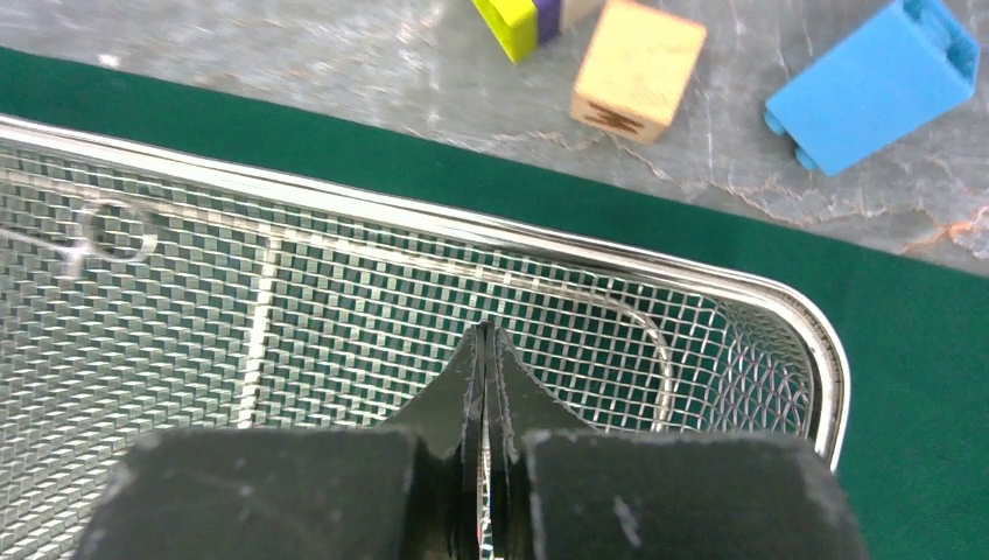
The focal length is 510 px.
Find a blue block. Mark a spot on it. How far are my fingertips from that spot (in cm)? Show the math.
Where the fingertips would meet: at (486, 338), depth ~ 15.0 cm
Blue block: at (897, 72), depth ~ 13.3 cm
Forward = object depth - fingertip depth = 13.3 - 15.0 = -1.7 cm
Right of the fingertips ~ 11.0 cm
Down from the fingertips ~ -7.3 cm
Total distance = sqrt(forward**2 + right**2 + down**2) = sqrt((-1.7)**2 + 11.0**2 + (-7.3)**2) = 13.3 cm
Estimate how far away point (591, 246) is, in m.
0.11
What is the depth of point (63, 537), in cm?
20.3
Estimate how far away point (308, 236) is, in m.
0.18
